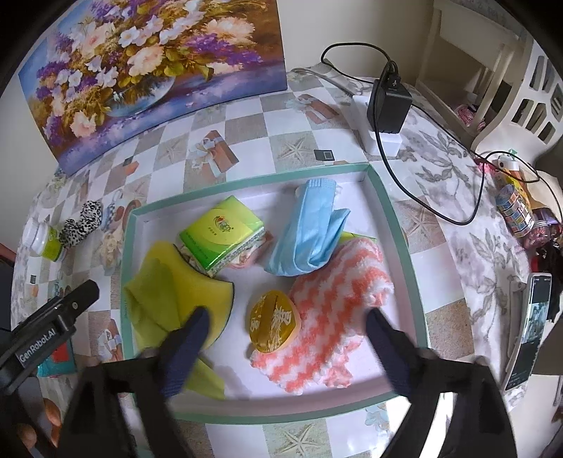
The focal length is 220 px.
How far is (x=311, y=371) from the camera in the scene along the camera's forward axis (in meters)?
0.16

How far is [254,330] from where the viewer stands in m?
0.17

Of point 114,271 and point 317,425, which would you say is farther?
point 114,271

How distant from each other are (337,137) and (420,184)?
5.24 inches

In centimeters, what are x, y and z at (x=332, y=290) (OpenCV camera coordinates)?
(3.2, 2.8, 14.1)

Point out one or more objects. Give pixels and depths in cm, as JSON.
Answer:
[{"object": "sponge", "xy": [189, 278], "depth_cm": 16.9}, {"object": "tray", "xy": [383, 197], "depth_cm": 20.7}]

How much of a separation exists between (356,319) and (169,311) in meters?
0.14

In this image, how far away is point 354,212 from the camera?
227 millimetres

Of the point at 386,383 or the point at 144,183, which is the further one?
the point at 144,183

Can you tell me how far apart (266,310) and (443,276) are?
195 millimetres

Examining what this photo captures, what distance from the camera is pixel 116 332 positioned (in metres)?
0.20

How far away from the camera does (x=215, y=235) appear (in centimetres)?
17.4

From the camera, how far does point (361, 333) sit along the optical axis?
0.415ft

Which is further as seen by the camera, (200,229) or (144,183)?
(144,183)

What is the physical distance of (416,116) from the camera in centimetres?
29.5

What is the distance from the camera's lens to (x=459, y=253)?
0.672ft

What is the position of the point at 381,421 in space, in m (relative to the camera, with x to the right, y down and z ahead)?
(0.098, 0.177, 0.151)

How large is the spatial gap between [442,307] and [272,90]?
0.43 meters
